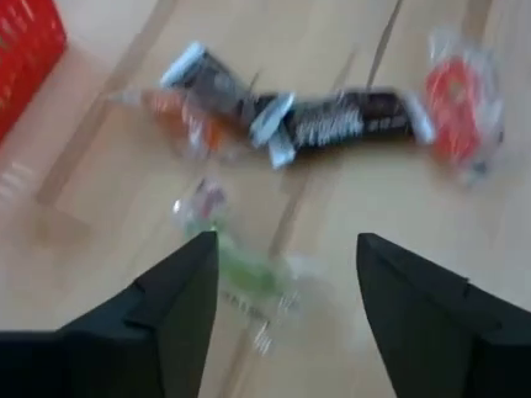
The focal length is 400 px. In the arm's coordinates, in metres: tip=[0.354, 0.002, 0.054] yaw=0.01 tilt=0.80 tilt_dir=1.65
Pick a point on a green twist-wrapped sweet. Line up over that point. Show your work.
Green twist-wrapped sweet: pixel (248, 277)
Going straight down, the gripper lands at: (287, 289)
Gap right in the image: about -0.016 m
Gap up in the image: about 0.005 m
Image right, in the arm's axes = (cos(yaw), sin(yaw)) = (cos(0.01), sin(0.01)) = (1.000, 0.010)
Image up, in the arm's axes = (-sin(yaw), cos(yaw)) = (-0.010, 1.000)
Move = gap right * image right + gap up * image up = -0.016 * (1.000, 0.010) + 0.005 * (-0.010, 1.000) = (-0.016, 0.005) m
Goal = tip + move = (0.354, 0.002) + (-0.016, 0.005) = (0.338, 0.007) m
Distance to move = sqrt((-0.016)^2 + 0.005^2) = 0.017 m
Lined up before moving (within 0.02 m)? 0.017 < 0.02, so yes
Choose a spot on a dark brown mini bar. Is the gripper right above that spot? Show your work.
Dark brown mini bar: pixel (349, 115)
Going straight down, the gripper lands at: (287, 289)
Gap right in the image: about 0.029 m
Gap up in the image: about 0.071 m
Image right, in the arm's axes = (cos(yaw), sin(yaw)) = (cos(0.01), sin(0.01)) = (1.000, 0.010)
Image up, in the arm's axes = (-sin(yaw), cos(yaw)) = (-0.010, 1.000)
Move = gap right * image right + gap up * image up = 0.029 * (1.000, 0.010) + 0.071 * (-0.010, 1.000) = (0.028, 0.071) m
Goal = tip + move = (0.354, 0.002) + (0.028, 0.071) = (0.382, 0.073) m
Distance to move = sqrt(0.028^2 + 0.071^2) = 0.076 m
Lined up (within 0.02 m)? 0.076 >= 0.02, so no
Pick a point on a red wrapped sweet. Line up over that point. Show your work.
Red wrapped sweet: pixel (461, 100)
Going straight down, the gripper lands at: (287, 289)
Gap right in the image: about 0.079 m
Gap up in the image: about 0.077 m
Image right, in the arm's axes = (cos(yaw), sin(yaw)) = (cos(0.01), sin(0.01)) = (1.000, 0.010)
Image up, in the arm's axes = (-sin(yaw), cos(yaw)) = (-0.010, 1.000)
Move = gap right * image right + gap up * image up = 0.079 * (1.000, 0.010) + 0.077 * (-0.010, 1.000) = (0.078, 0.078) m
Goal = tip + move = (0.354, 0.002) + (0.078, 0.078) = (0.432, 0.080) m
Distance to move = sqrt(0.078^2 + 0.078^2) = 0.110 m
Lined up before moving (within 0.02 m)? 0.110 >= 0.02, so no
